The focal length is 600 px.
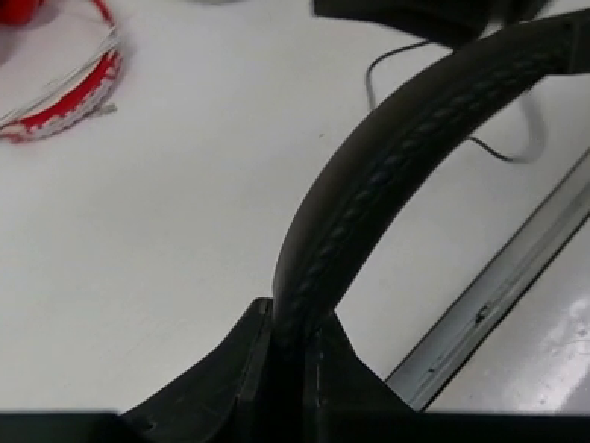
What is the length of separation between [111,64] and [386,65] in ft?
0.912

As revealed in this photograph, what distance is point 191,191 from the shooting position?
0.584 m

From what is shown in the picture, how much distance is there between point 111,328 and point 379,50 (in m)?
0.388

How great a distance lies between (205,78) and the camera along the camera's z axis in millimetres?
625

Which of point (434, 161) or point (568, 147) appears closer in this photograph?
point (434, 161)

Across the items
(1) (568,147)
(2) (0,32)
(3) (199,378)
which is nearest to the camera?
(3) (199,378)

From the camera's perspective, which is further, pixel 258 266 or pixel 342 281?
pixel 258 266

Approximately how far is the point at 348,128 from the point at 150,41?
0.749 feet

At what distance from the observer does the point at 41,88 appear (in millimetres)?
620

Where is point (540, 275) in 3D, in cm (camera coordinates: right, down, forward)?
(23.1, 5.1, 54.9)

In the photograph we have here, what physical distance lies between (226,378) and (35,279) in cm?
51.8

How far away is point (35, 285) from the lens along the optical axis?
554 millimetres

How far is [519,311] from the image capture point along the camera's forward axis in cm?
53.7

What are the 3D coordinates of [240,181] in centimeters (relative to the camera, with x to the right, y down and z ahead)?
(-5.3, -3.9, 58.7)

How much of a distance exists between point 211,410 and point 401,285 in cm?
48.8

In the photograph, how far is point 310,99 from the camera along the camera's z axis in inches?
24.24

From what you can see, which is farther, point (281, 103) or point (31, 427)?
point (281, 103)

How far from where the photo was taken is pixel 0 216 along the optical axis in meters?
0.577

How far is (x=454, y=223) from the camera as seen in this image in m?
0.571

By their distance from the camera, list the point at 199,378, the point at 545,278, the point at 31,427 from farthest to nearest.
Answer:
1. the point at 545,278
2. the point at 199,378
3. the point at 31,427

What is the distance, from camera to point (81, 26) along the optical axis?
2.115 ft

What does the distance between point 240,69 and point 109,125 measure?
0.473ft

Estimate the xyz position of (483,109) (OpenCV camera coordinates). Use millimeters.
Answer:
(32, -19, 100)
